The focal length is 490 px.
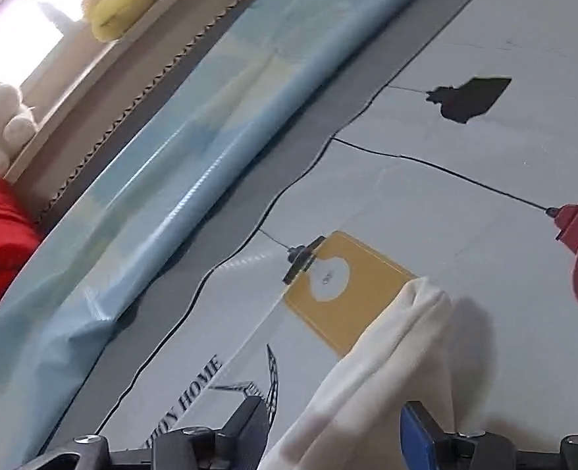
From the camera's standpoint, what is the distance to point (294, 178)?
408mm

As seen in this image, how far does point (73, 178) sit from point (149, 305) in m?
0.73

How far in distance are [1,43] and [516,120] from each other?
6.514 ft

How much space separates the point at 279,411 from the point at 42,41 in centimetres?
194.4

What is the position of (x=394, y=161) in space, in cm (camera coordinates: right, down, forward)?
(7.2, -5.2, 33.3)

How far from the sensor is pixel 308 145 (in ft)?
1.40

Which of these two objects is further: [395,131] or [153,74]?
[153,74]

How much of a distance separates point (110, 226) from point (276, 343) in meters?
0.35

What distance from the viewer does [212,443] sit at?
0.09 m

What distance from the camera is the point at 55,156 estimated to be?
1.04 metres

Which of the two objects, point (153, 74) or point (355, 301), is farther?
point (153, 74)

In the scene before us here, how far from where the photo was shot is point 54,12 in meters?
1.66

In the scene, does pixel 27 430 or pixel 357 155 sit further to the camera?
pixel 27 430

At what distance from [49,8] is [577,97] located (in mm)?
1970

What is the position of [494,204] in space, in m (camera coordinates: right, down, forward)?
(0.111, -0.019, 0.252)

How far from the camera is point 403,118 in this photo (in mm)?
360

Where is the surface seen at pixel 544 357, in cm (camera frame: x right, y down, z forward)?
(10.7, 5.0, 18.4)

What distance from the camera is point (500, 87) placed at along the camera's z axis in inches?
12.16

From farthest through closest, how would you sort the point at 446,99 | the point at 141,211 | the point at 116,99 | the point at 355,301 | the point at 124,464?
the point at 116,99, the point at 141,211, the point at 446,99, the point at 355,301, the point at 124,464

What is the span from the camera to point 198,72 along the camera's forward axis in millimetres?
668

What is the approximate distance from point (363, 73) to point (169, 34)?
762 millimetres

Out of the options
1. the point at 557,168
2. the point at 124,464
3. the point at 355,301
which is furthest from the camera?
the point at 355,301

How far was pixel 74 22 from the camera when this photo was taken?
5.600ft
